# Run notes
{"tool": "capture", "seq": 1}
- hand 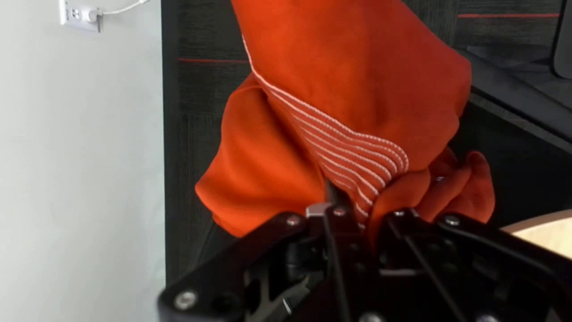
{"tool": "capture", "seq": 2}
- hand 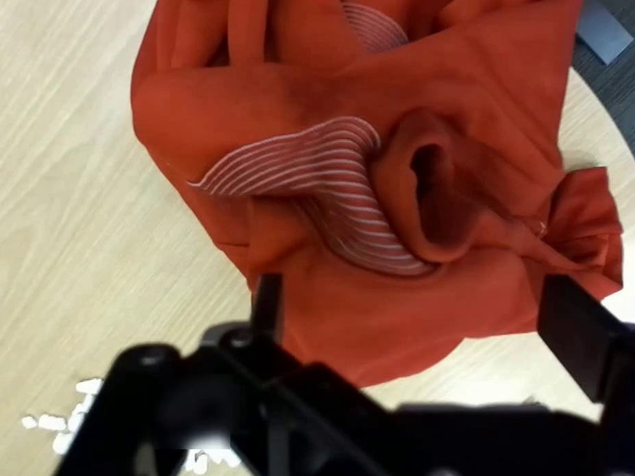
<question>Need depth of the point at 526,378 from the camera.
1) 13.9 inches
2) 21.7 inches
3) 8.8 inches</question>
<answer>2</answer>
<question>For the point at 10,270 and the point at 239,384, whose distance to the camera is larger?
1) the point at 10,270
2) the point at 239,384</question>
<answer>1</answer>
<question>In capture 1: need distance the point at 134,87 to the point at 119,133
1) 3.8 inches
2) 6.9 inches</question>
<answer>2</answer>
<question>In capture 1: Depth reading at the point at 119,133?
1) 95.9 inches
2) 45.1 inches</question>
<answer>2</answer>
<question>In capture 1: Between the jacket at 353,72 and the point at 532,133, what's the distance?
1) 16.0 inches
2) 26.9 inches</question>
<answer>2</answer>
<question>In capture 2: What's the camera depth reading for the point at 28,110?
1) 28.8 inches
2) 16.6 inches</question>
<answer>2</answer>
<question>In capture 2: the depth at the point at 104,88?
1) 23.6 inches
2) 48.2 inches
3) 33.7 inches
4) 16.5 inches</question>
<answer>4</answer>
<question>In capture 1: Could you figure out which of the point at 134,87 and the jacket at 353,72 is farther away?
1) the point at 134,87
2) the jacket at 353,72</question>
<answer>1</answer>
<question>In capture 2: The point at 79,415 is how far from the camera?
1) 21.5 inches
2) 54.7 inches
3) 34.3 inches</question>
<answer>1</answer>
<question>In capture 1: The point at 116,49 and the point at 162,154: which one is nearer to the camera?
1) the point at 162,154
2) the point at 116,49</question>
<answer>2</answer>
